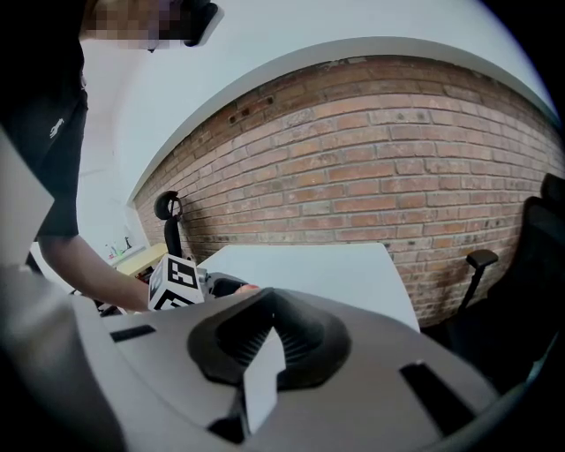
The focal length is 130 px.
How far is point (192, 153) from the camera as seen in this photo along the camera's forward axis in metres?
0.622

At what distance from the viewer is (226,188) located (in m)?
0.621

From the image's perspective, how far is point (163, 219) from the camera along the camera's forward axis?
1.900ft

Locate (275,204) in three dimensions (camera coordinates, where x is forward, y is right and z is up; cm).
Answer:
(55.7, -2.8, 9.1)

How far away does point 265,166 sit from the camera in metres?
0.515

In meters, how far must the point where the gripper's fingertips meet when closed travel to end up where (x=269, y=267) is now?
0.394

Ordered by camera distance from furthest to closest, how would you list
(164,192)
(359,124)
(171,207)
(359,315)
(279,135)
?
1. (171,207)
2. (164,192)
3. (279,135)
4. (359,124)
5. (359,315)

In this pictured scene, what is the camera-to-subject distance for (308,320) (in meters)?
0.067

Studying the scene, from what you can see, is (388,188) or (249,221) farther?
(249,221)

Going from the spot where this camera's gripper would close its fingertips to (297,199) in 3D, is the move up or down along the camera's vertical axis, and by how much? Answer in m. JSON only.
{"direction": "up", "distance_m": 0.158}

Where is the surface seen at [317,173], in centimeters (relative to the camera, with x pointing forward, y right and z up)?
(45.3, 12.5, 18.8)

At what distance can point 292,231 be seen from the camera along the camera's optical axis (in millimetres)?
574

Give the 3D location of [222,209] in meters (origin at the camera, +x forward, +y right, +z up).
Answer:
(0.681, -0.324, 0.088)

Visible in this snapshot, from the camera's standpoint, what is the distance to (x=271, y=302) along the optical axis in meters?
0.097

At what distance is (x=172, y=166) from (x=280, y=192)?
32.21 inches

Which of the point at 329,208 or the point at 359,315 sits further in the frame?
the point at 329,208

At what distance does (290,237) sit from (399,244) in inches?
17.66

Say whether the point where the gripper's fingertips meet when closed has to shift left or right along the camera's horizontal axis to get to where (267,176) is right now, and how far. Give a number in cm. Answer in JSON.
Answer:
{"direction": "left", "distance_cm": 5.6}

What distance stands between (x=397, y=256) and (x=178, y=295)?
672 mm

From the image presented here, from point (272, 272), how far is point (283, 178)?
0.353 meters

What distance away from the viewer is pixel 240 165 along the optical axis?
0.550m

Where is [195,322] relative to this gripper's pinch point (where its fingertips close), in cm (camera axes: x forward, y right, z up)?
(-5.6, -3.6, 0.5)

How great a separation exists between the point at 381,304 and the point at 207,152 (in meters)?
0.893

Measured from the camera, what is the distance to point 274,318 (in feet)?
0.321

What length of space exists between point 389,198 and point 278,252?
1.565ft

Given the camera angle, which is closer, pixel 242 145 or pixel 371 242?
pixel 371 242

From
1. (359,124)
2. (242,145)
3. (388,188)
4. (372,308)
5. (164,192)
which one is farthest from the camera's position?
(164,192)
